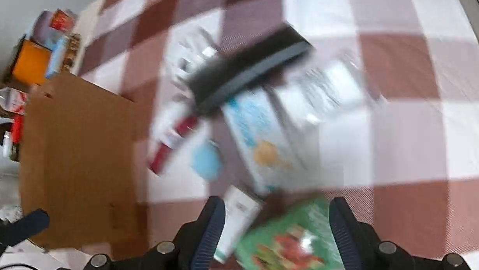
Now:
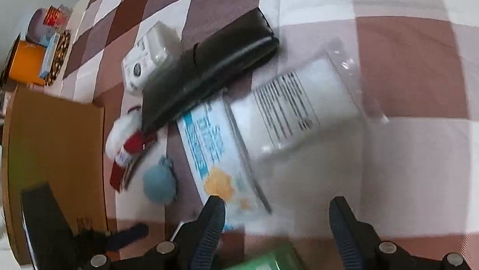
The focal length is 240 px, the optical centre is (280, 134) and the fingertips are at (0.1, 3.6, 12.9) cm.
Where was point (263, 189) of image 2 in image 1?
[302, 155]
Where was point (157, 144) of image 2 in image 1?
[201, 126]
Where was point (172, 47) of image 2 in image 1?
[214, 49]
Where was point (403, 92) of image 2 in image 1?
[394, 83]
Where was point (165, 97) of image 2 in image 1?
[214, 87]
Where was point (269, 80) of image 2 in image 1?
[298, 75]
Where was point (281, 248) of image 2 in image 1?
[319, 198]
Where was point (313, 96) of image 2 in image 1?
[338, 85]
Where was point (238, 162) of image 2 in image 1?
[281, 136]
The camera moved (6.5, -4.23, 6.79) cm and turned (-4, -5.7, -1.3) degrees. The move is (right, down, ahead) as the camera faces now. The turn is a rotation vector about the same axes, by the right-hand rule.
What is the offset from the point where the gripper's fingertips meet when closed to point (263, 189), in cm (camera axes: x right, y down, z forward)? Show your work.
In image 1: (302, 155)
Lens distortion: small
With the camera's turn undone = (302, 155) rotated by (4, 5.7, 1.3) degrees = (326, 139)
Disparity in x = 326 - 263 = 63 px
Pixels from centre = 326 - 280 = 46 px
Depth = (focal length × move right - pixels from centre × move ahead) / disparity = (240 × 6.5 - 46 × 6.79) / 63 = (1560 - 312.34) / 63 = 1247.66 / 63 = 19.8 cm
Right of the camera ≈ -1.4 cm
Down from the camera ≈ 4.7 cm
From the fingertips = (right, down, depth) - fingertips = (-1.4, 4.7, 19.8) - (0.1, 3.6, 12.9) = (-1.5, 1.1, 6.9) cm
Would closing now pinch that exact spot? no
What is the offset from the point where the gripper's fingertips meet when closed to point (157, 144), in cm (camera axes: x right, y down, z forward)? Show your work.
In image 1: (201, 126)
Lens distortion: too large to triangulate
Depth by eye ≈ 25.2 cm
Right of the camera ≈ -14.3 cm
Down from the camera ≈ 1.1 cm
From the fingertips = (right, down, depth) - fingertips = (-14.3, 1.1, 25.2) - (0.1, 3.6, 12.9) = (-14.4, -2.5, 12.3) cm
Would closing now pinch that exact spot? no
